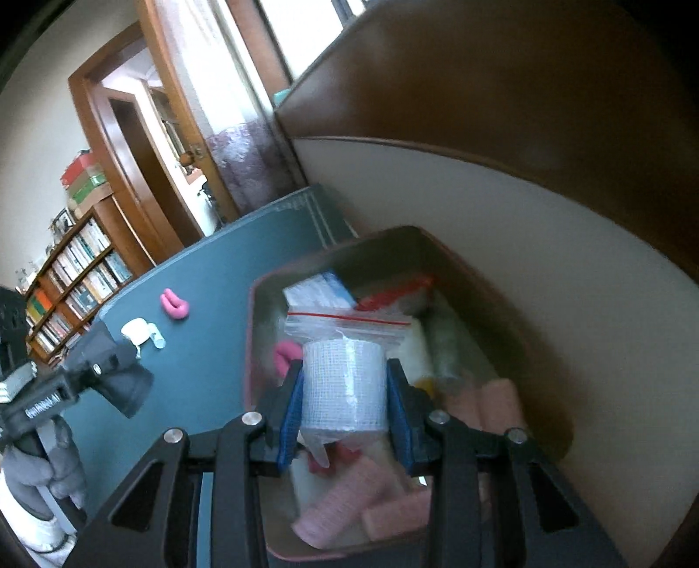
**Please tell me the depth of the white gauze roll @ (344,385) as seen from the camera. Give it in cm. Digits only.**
8.9

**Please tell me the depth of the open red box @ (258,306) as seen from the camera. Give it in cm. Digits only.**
24.3

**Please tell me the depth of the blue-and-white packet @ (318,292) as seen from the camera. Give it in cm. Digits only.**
24.6

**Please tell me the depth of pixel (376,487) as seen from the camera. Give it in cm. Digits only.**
13.0

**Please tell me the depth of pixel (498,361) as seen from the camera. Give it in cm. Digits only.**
17.2

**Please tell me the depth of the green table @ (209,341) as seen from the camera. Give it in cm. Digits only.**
31.3

